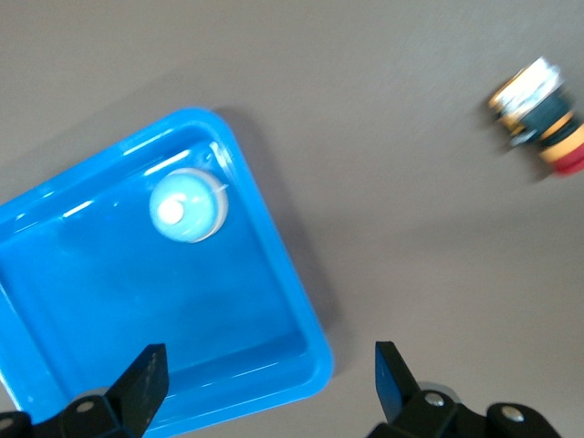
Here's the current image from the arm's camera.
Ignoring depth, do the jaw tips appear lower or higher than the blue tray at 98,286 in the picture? lower
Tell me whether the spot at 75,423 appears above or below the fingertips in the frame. below
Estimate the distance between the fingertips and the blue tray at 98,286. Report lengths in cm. ~25.8 centimetres
